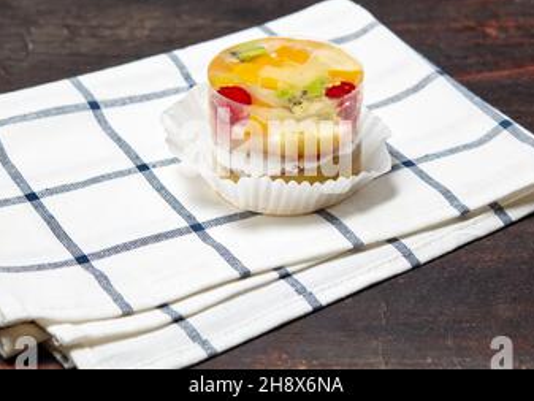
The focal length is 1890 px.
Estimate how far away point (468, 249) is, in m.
0.861
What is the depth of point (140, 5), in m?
1.074
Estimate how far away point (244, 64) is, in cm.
88.4
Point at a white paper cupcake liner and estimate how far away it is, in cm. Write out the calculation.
Position in the image: (267, 187)
Edge pixels: (168, 145), (387, 171)
Apparent size = sqrt((387 - 168)^2 + (171 - 145)^2) = 221 px
True size ≈ 10.3 cm
Distance = focal length * true size / apparent size = 1890 * 10.3 / 221 = 88.1 cm
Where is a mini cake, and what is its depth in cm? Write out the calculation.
Position in the image: (286, 110)
Edge pixels: (209, 95), (357, 124)
Apparent size = sqrt((357 - 209)^2 + (124 - 95)^2) = 151 px
True size ≈ 6.8 cm
Distance = focal length * true size / apparent size = 1890 * 6.8 / 151 = 85.1 cm
